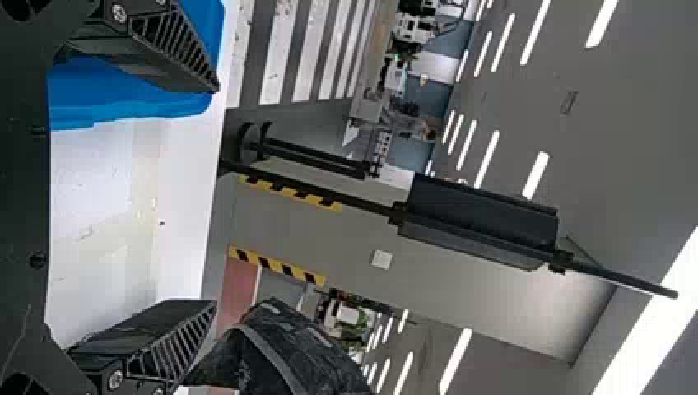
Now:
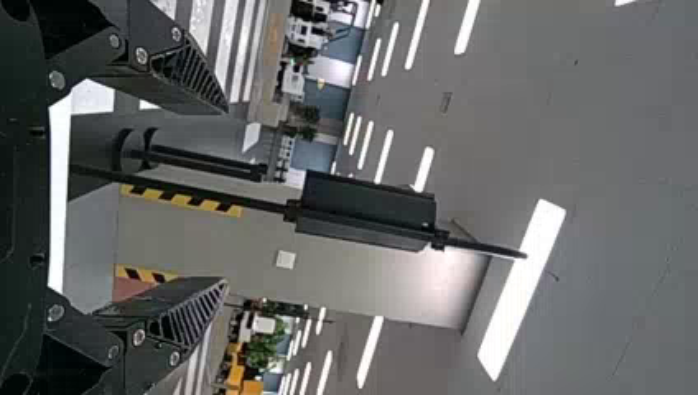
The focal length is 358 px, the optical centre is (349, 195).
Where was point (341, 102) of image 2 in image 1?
[442, 99]
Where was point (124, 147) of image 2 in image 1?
[244, 140]
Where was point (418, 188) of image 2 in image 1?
[529, 197]
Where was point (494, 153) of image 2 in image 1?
[631, 165]
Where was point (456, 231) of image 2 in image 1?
[576, 251]
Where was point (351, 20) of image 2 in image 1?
[460, 13]
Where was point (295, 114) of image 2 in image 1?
[394, 110]
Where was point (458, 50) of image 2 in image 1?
[590, 42]
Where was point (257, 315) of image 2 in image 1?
[342, 304]
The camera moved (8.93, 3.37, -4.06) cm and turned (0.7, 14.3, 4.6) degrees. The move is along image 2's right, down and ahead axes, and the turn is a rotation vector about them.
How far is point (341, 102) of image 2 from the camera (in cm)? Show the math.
Match in image 1: (442, 99)
Lens distortion: small
Without the rotation = (442, 99) rotated by (-0.7, -14.3, -4.6) degrees = (343, 103)
Disparity in x = 343 - 341 = 2 px, too small to triangulate
Depth by eye ≈ 892.4 cm
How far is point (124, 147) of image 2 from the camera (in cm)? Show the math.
Match in image 1: (244, 140)
Lens distortion: small
Without the rotation = (244, 140) rotated by (-0.7, -14.3, -4.6) degrees = (133, 152)
Disparity in x = 133 - 124 = 9 px, too small to triangulate
Depth by eye ≈ 214.4 cm
